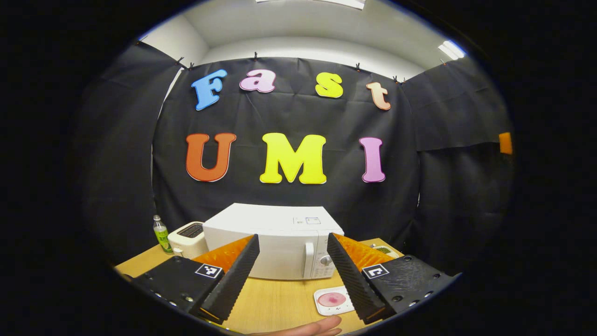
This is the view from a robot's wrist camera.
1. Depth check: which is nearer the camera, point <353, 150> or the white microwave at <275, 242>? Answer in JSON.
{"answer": "white microwave at <275, 242>"}
